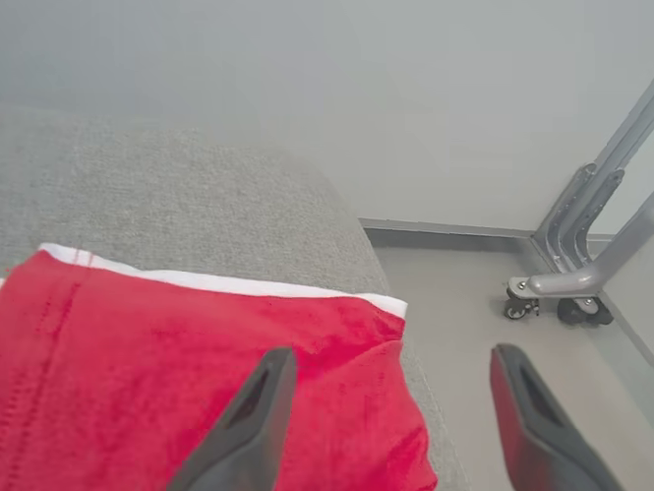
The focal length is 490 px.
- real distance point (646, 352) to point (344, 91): 61.5 centimetres
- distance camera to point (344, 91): 64.4 centimetres
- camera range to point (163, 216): 25.8 centimetres
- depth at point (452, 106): 69.1 centimetres
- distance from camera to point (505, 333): 79.1 centimetres
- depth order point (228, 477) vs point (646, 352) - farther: Point (646, 352)
